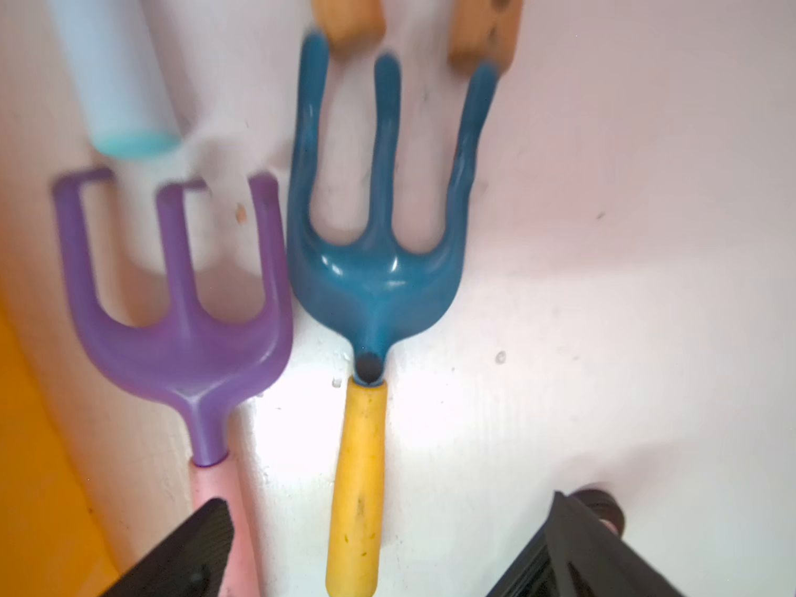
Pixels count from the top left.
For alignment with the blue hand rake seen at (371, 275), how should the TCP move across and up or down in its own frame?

left 0.4 inches and up 1.7 inches

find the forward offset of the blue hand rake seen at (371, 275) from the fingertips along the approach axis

2.3 inches

